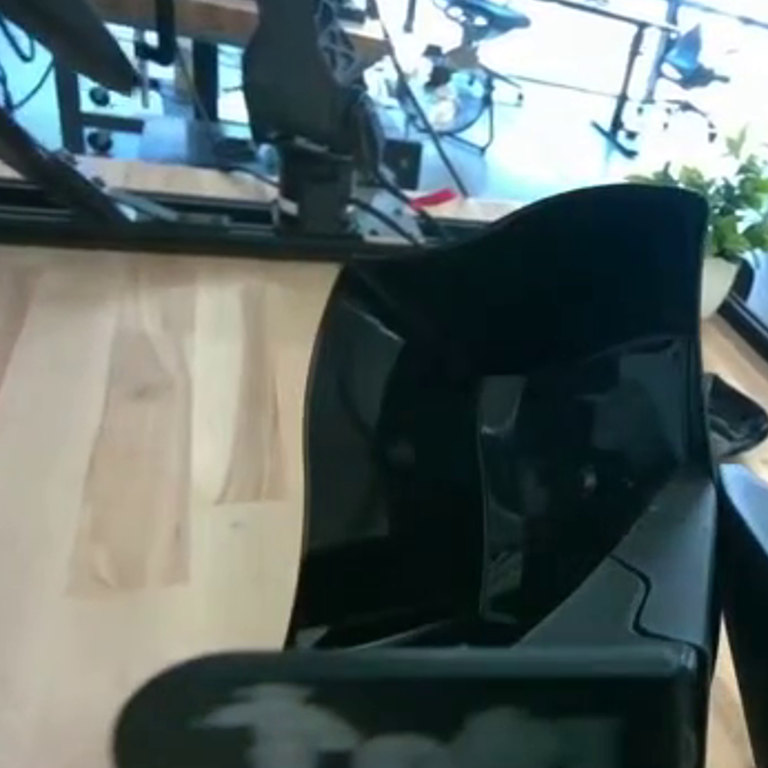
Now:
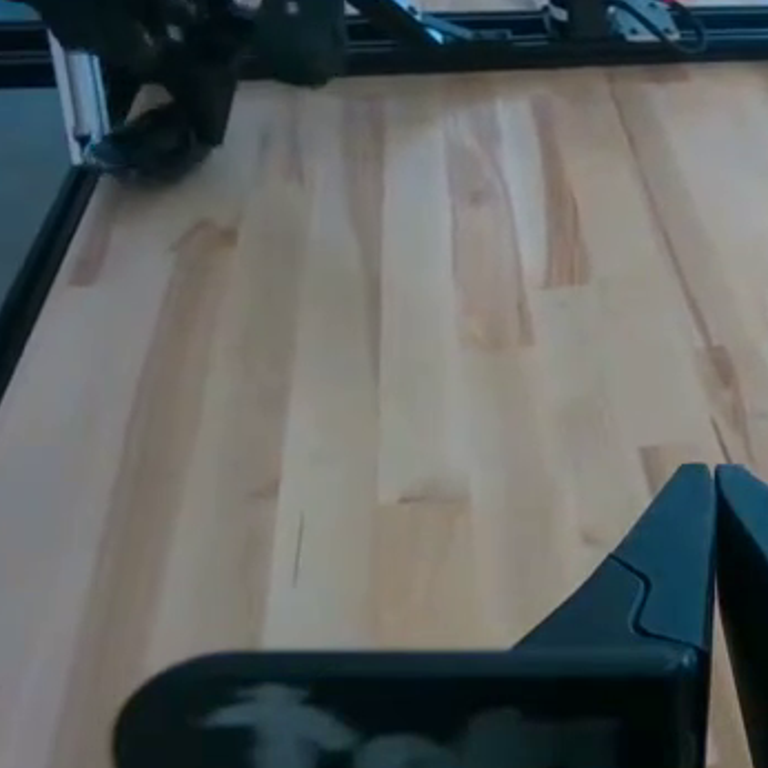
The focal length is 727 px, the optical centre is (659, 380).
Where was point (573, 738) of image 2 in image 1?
on the gripper
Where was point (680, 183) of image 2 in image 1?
hidden
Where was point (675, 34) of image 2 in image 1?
[420, 239]
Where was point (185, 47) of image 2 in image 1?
out of view
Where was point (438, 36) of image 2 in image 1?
[131, 213]
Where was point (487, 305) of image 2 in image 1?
[126, 529]
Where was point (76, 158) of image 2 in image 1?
out of view
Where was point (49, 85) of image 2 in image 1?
out of view
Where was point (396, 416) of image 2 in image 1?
out of view
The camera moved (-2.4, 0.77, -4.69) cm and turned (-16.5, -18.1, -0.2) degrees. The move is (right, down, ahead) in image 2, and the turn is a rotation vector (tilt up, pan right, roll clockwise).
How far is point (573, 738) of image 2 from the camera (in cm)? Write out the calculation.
In image 1: it moves with the camera, so can't triangulate
Depth by eye ≈ 3.5 cm
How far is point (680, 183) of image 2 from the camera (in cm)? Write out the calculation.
In image 1: hidden, so can't triangulate
Depth by eye ≈ 53.9 cm
